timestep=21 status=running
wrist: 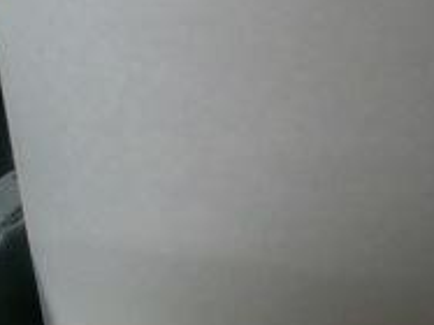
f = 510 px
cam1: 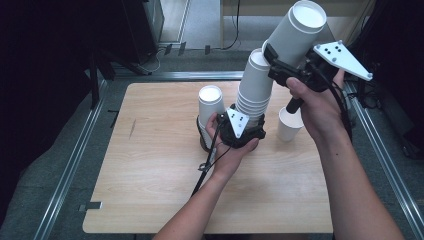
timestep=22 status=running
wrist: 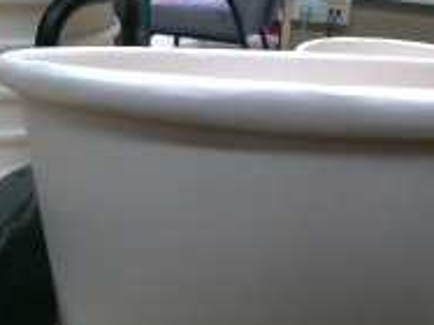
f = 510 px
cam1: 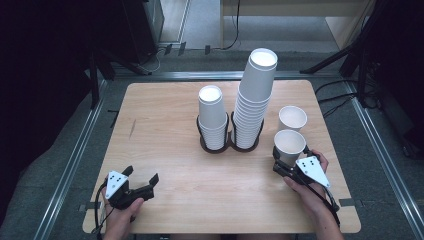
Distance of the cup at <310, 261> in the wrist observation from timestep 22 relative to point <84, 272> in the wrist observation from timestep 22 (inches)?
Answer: 1.1 inches
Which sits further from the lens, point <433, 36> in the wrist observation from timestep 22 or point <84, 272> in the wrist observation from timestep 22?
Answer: point <433, 36> in the wrist observation from timestep 22
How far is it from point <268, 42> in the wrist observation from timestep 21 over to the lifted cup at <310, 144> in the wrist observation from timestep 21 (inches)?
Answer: 0.4 inches
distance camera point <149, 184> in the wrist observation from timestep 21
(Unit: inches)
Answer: 1.9 inches
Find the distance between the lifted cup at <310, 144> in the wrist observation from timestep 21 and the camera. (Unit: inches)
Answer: 1.7 inches
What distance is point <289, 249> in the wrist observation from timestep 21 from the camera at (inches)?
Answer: 1.8 inches
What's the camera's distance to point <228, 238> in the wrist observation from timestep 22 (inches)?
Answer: 2.0 inches
